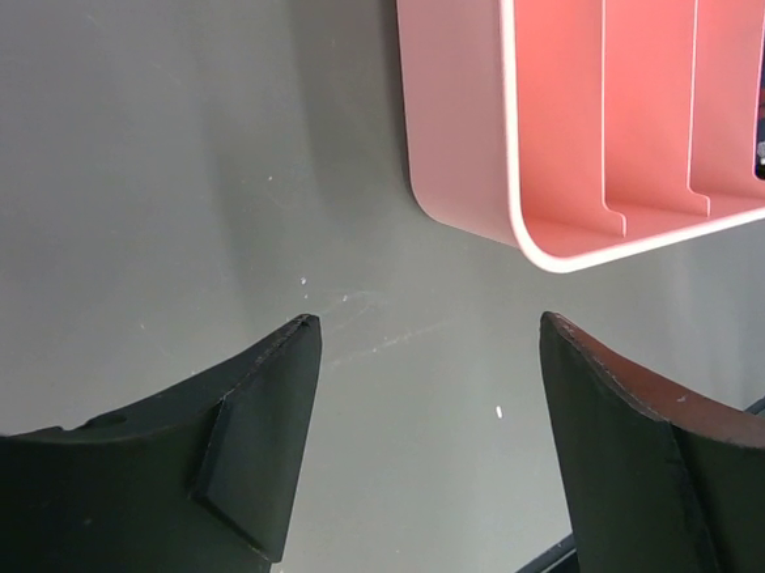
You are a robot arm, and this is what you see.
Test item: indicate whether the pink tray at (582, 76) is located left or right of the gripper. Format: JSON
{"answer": "right"}

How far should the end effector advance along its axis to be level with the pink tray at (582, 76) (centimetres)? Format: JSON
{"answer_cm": 10.9}

